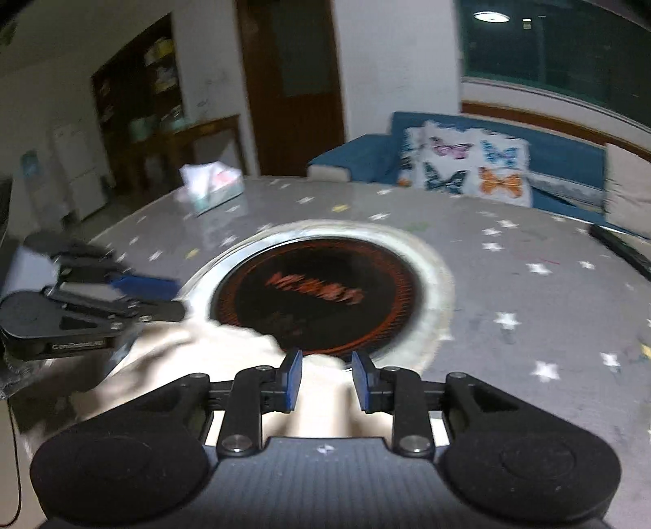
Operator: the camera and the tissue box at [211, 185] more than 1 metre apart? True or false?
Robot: False
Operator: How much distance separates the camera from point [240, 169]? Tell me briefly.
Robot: It's 2.60 metres away.
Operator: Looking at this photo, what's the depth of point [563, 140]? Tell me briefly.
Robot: About 1.16 metres from the camera.
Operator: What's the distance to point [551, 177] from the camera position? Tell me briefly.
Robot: Around 1.28 metres.
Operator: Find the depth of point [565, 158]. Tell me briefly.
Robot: Somewhere near 1.19 metres.
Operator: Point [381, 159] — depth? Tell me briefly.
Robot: Close to 1.52 metres.
